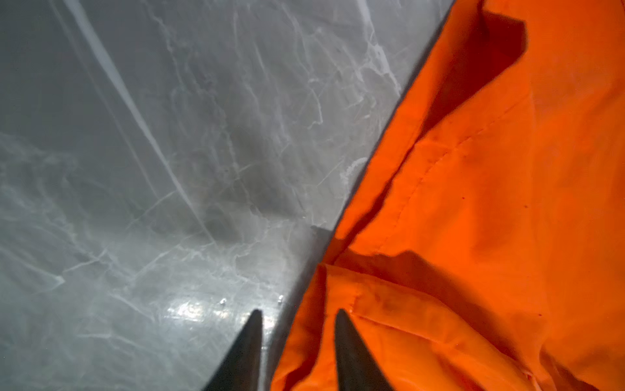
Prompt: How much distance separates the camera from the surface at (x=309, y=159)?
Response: 128 millimetres or so.

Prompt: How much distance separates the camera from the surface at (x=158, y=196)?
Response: 110 millimetres or so.

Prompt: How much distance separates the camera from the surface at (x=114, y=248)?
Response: 109 millimetres or so.

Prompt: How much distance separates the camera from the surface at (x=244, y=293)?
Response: 130 millimetres or so.

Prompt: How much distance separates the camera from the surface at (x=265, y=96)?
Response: 116 millimetres or so.

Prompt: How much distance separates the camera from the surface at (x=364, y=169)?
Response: 138 millimetres or so.

